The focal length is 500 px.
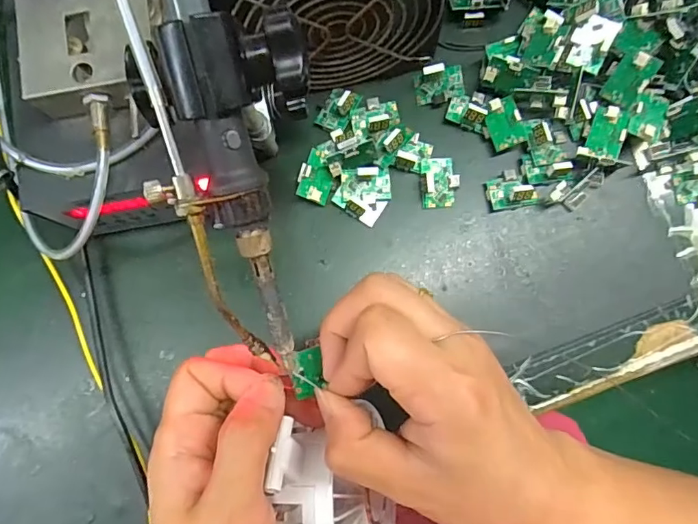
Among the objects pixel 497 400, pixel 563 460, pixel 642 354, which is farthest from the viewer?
pixel 642 354

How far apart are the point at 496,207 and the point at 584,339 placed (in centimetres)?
9.6

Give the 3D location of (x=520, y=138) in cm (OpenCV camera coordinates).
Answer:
(10.4, -7.5, 30.7)

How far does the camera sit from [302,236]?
32.0cm

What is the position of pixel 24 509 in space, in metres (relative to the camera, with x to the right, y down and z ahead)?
(-0.195, 0.149, 0.304)

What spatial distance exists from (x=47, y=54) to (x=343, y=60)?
0.504 feet

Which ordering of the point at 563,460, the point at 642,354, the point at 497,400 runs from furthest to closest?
the point at 642,354 → the point at 563,460 → the point at 497,400

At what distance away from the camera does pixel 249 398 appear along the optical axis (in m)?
0.208

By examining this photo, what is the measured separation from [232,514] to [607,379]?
0.758ft

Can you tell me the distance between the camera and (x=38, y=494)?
1.000 feet

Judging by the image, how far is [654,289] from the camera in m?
0.310

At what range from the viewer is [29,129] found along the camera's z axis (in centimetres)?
26.0

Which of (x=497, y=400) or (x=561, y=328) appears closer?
(x=497, y=400)

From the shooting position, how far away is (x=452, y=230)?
0.323 metres

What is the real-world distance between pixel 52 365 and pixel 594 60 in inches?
15.01

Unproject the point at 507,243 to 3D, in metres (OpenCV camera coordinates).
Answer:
(0.099, -0.011, 0.317)

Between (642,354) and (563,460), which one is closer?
(563,460)

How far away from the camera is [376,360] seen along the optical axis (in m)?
0.179

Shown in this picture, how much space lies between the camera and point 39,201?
263 millimetres

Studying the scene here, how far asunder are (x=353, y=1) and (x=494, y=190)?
138 millimetres

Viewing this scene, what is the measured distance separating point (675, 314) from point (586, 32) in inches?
6.96

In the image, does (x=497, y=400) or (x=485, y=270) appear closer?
(x=497, y=400)

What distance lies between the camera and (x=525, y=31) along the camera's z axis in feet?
1.033
